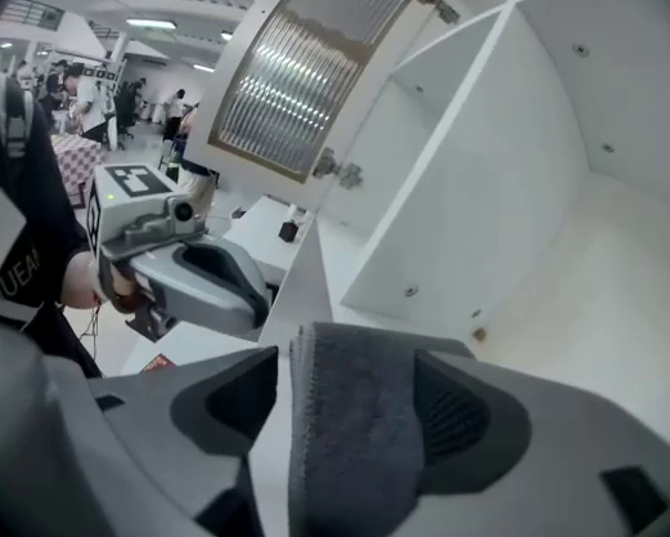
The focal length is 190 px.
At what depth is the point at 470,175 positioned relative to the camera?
0.115 metres

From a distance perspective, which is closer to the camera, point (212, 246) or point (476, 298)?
point (212, 246)

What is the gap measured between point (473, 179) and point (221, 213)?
3381 mm

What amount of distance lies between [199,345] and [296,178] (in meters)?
0.580

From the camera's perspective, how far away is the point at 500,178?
119 mm

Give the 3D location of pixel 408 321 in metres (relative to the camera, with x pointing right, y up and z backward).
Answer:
(0.076, -0.056, -0.191)

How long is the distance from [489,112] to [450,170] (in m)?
0.055

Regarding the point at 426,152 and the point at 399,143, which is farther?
the point at 399,143

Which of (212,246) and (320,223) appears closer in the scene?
(212,246)

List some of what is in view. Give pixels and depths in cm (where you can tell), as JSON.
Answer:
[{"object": "dark grey cloth", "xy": [354, 439]}, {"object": "upright divider", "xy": [316, 272], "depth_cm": 49.3}]

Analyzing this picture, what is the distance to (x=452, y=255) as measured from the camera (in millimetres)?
154

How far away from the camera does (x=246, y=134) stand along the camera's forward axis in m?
0.303

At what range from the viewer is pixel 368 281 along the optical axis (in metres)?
0.154

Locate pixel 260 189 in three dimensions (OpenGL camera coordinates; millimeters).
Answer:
(-153, 157, -362)

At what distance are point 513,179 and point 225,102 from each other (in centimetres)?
45.3

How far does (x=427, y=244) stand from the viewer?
0.143 m

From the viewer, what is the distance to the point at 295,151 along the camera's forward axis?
1.085 feet

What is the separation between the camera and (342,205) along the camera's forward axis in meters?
0.397
